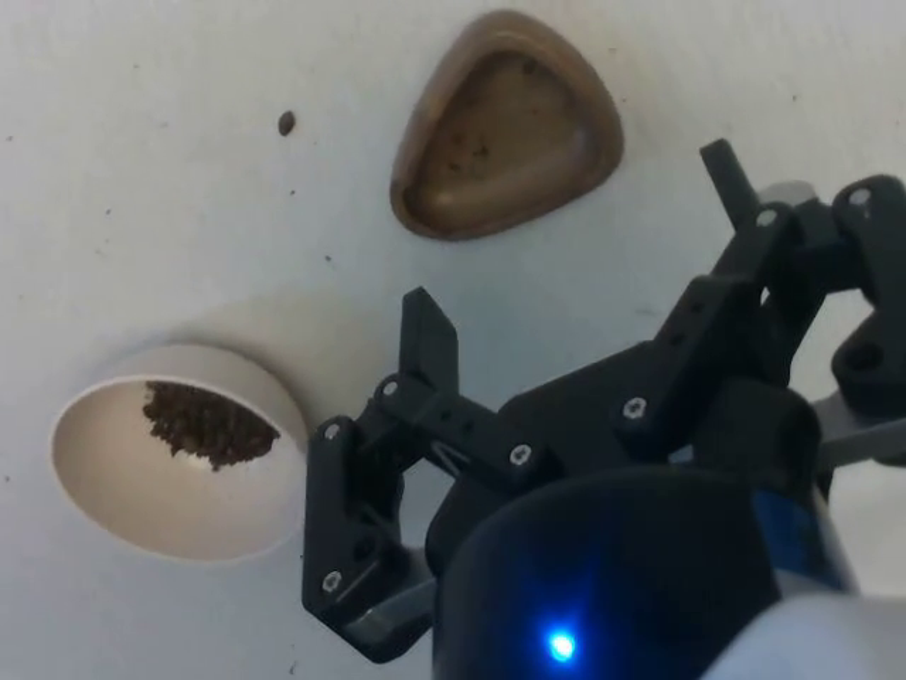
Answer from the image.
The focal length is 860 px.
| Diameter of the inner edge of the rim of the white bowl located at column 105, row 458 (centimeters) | 11.2 |
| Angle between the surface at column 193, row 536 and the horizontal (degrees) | 72 |
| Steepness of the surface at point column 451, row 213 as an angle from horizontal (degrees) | 19 |
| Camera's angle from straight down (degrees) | 36 |
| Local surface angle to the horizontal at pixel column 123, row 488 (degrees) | 73 |
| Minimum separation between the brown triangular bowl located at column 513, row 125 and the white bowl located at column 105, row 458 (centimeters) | 9.4 |
